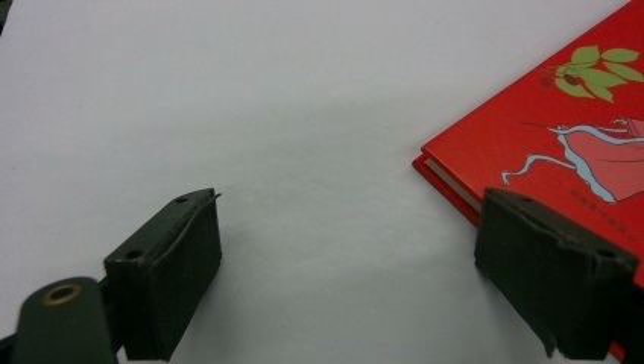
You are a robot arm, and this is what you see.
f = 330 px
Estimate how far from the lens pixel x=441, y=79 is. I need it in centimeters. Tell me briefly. In camera coordinates, pixel x=441, y=79 has a depth of 13.7 centimeters.
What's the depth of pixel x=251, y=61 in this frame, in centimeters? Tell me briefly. Pixel x=251, y=61 has a depth from the camera of 14.4 centimeters.
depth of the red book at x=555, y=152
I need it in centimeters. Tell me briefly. The red book at x=555, y=152 appears at a camera distance of 10.6 centimeters.
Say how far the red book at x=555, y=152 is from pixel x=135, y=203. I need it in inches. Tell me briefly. The straight-line distance between the red book at x=555, y=152 and pixel x=135, y=203 is 5.5 inches.
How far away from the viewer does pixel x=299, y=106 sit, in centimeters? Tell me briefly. In camera coordinates, pixel x=299, y=106 has a depth of 13.1 centimeters.
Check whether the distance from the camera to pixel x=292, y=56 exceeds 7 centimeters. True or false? True.
